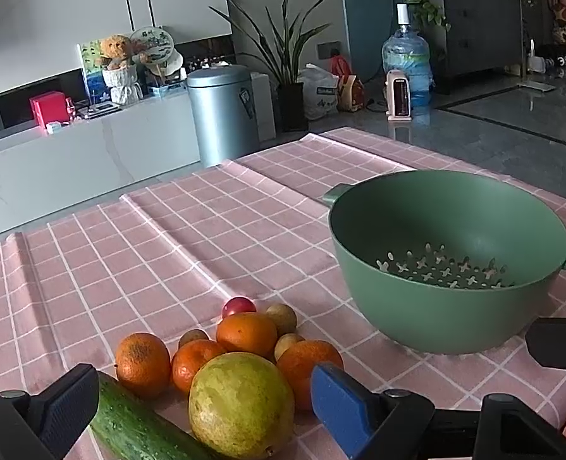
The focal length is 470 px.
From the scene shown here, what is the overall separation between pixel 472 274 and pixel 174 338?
0.910 ft

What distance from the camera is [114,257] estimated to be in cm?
50.7

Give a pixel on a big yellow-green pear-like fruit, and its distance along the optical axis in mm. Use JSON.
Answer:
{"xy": [241, 414], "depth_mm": 240}

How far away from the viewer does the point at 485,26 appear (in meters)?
2.867

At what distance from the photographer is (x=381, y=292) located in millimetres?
301

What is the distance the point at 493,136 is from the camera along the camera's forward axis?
6.776ft

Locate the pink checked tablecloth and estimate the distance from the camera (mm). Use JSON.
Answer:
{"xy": [12, 318], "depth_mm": 410}

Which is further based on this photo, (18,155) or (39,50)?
(39,50)

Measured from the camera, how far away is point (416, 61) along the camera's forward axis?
7.966 feet

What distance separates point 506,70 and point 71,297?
3.772 metres

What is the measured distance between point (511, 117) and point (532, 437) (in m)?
2.663

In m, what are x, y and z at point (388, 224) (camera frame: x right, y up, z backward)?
(0.100, 0.005, -0.439)

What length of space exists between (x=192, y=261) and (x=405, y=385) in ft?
0.840

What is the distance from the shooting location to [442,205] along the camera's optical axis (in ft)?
1.440

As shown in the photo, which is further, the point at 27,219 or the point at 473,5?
the point at 473,5

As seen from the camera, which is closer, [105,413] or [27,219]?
[105,413]

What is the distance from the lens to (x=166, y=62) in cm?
193.1

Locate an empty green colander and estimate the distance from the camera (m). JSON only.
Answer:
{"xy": [446, 258], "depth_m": 0.443}

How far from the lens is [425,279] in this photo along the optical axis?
0.423 m

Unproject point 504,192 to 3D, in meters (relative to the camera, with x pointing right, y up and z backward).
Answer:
(0.207, 0.036, -0.403)

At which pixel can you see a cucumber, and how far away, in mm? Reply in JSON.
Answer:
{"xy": [161, 441], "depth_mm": 241}
